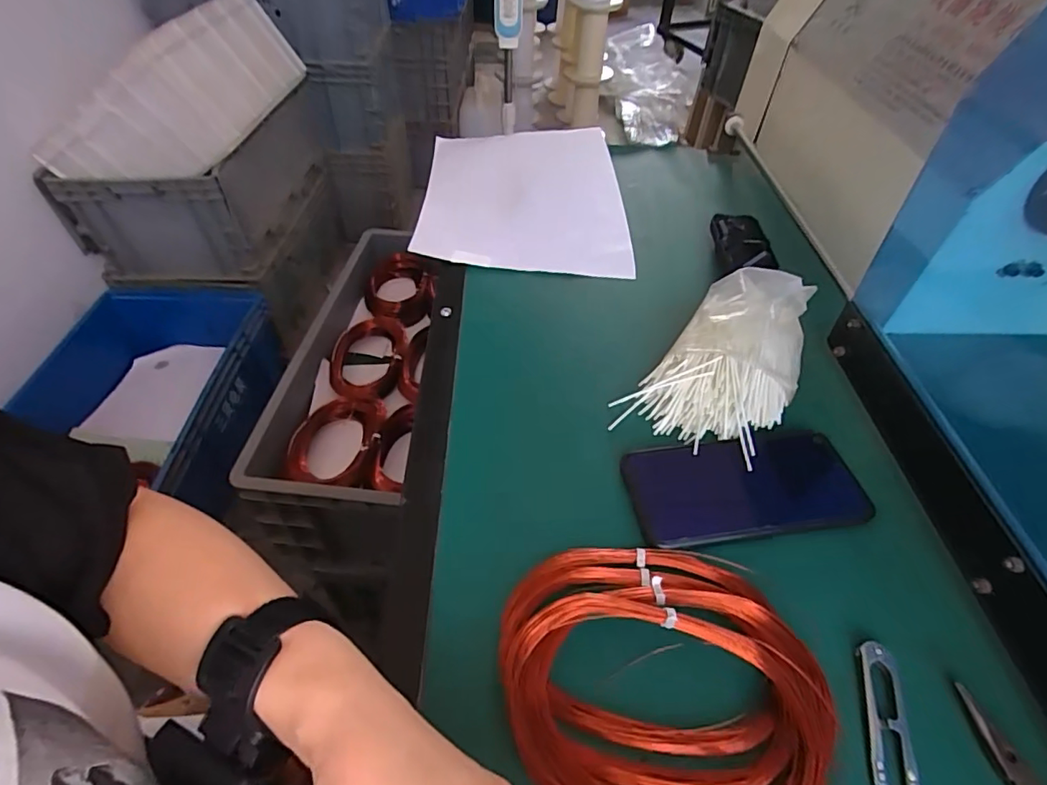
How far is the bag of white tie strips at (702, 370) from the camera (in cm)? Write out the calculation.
Edge pixels: (750, 266), (695, 453)
True size across the view ≈ 16.9 cm
Size in pixels = √((750 - 695)² + (453 - 266)²) = 195 px
Focal length ≈ 530 px
Distance from the camera = focal length × true size / size in pixels = 530 × 16.9 / 195 = 45.9 cm
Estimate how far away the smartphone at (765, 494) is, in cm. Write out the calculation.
Edge pixels: (631, 504), (853, 474)
True size across the view ≈ 16.1 cm
Size in pixels = √((853 - 631)² + (504 - 474)²) = 224 px
Distance from the camera = focal length × true size / size in pixels = 530 × 16.1 / 224 = 38.1 cm
